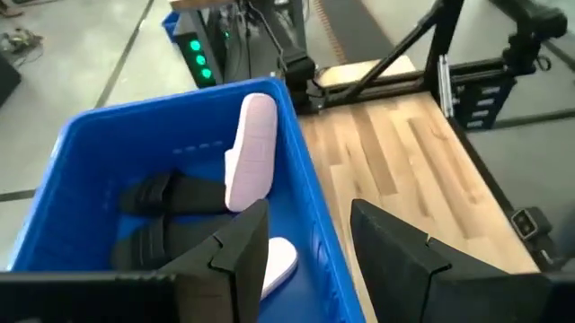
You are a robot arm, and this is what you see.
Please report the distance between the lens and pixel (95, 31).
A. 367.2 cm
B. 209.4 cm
A
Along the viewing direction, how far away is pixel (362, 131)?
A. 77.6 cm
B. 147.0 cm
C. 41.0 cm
A
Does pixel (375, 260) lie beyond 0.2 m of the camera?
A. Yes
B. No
B
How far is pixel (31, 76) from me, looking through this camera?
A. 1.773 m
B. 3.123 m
B
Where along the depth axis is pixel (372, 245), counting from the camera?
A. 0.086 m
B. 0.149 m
A
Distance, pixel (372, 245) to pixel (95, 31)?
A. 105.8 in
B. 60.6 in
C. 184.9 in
C
